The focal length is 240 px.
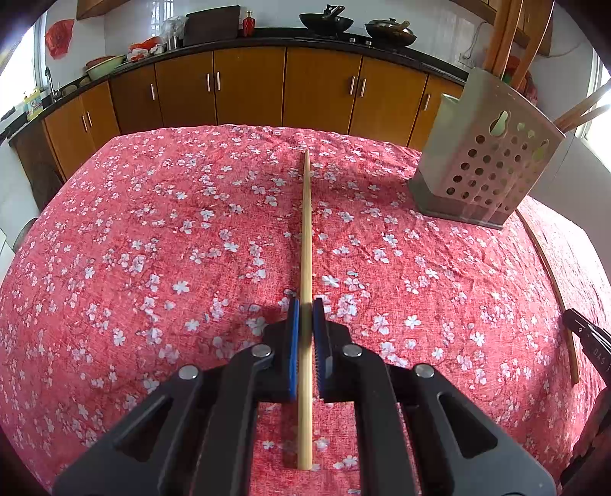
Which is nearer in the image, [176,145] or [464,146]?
[464,146]

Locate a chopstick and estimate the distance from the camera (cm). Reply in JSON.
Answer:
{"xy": [306, 237], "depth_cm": 15.7}

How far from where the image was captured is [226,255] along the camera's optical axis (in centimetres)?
14.8

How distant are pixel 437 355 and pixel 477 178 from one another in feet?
0.50

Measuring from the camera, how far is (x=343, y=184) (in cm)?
20.9

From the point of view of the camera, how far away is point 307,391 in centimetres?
9.9

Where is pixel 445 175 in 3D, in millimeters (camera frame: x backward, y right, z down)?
(-164, 117, -62)

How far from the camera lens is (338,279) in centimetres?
14.5

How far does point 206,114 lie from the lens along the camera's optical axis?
3.582 ft

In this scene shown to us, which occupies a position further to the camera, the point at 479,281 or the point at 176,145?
the point at 176,145

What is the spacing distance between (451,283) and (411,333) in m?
0.06

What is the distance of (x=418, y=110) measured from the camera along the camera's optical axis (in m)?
1.04

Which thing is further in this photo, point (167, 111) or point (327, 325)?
point (167, 111)

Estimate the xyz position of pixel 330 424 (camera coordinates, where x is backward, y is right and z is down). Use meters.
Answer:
(-0.091, 0.013, 0.085)

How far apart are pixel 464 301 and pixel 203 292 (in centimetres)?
17.8

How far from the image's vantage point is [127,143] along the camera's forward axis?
0.25m

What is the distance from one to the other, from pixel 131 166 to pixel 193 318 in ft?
0.71

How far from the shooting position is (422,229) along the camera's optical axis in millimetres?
182
